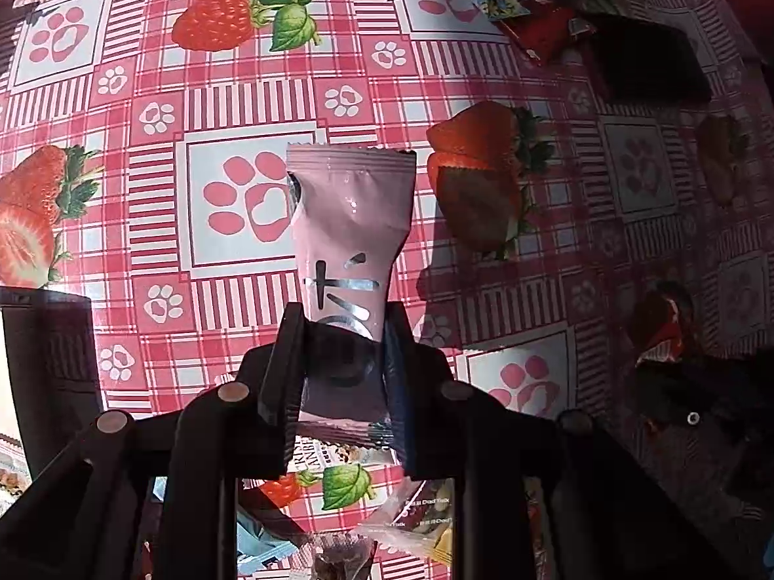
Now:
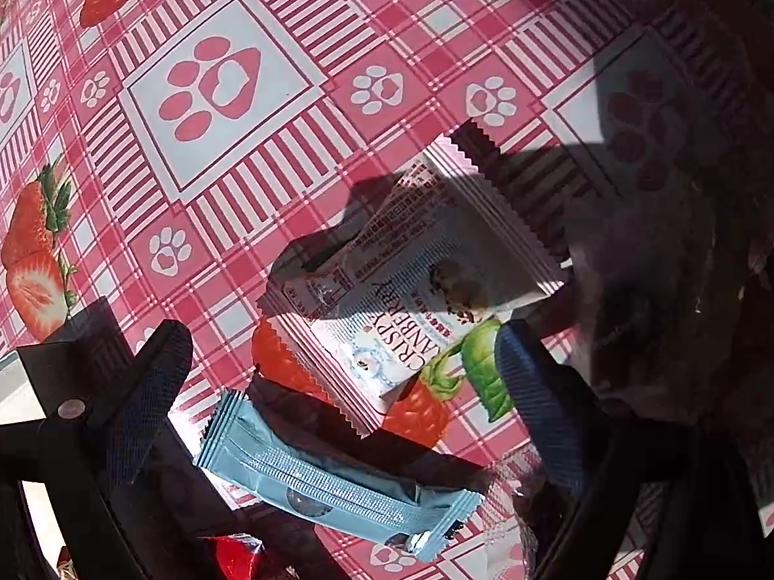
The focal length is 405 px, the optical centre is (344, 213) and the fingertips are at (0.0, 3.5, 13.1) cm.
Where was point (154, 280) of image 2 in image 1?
[142, 317]
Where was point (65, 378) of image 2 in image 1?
[30, 346]
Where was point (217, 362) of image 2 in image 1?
[164, 396]
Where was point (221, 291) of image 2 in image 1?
[191, 354]
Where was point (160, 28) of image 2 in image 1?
[239, 108]
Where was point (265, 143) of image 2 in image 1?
[273, 274]
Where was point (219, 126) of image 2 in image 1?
[246, 237]
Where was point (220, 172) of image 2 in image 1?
[230, 273]
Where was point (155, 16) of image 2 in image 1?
[240, 91]
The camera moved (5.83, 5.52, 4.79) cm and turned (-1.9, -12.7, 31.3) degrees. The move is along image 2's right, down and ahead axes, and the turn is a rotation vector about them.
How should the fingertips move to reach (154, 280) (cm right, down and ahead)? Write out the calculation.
Match in image 1: (142, 317)
Lens distortion: large, but it mostly cancels out here
With the camera's turn undone = (142, 317) rotated by (1.9, 12.7, -31.3) degrees = (313, 358)
Parallax in x = 313 − 154 = 159 px
Pixels from centre = 313 − 344 = -31 px
Depth = (focal length × move right − pixels from centre × move ahead) ÷ parallax = (405 × 5.83 − (-31) × 4.79) ÷ 159 = (2361.15 − (-148.49)) ÷ 159 = 2509.64 ÷ 159 = 15.8 cm
Right of the camera ≈ -8.1 cm
Down from the camera ≈ 2.9 cm
From the fingertips = (right, down, depth) − fingertips = (-8.1, 2.9, 15.8) − (0.0, 3.5, 13.1) = (-8.1, -0.6, 2.7) cm
Between the fingers? no
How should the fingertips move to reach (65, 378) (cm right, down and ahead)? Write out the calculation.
Match in image 1: (30, 346)
Lens distortion: too large to triangulate
Depth ≈ 15.1 cm
Right of the camera ≈ -13.6 cm
Down from the camera ≈ 8.1 cm
From the fingertips = (right, down, depth) − fingertips = (-13.6, 8.1, 15.1) − (0.0, 3.5, 13.1) = (-13.6, 4.6, 2.0) cm
Between the fingers? no
